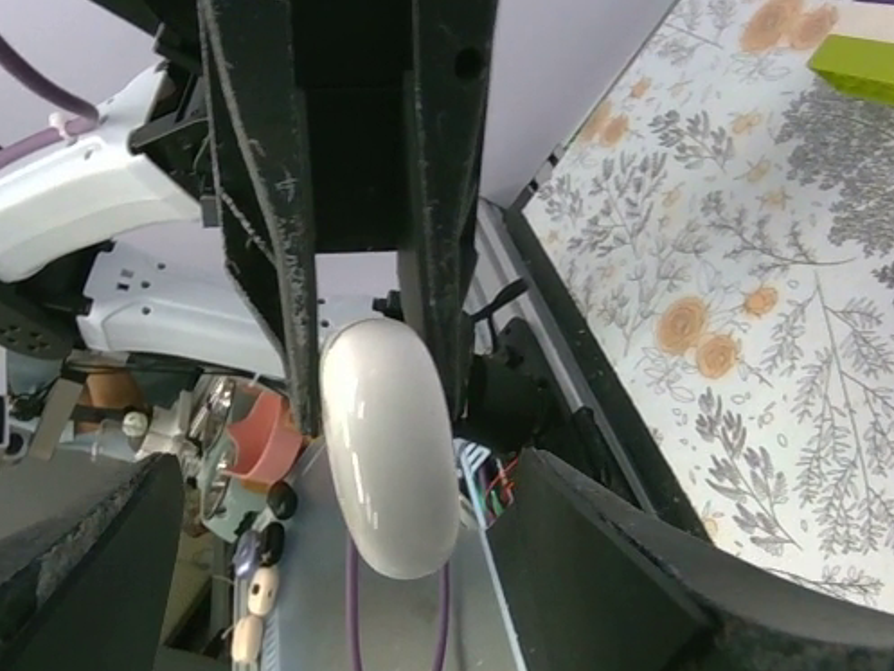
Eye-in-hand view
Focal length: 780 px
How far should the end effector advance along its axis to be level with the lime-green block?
11.1 in
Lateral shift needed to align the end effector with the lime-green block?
right 10.6 in
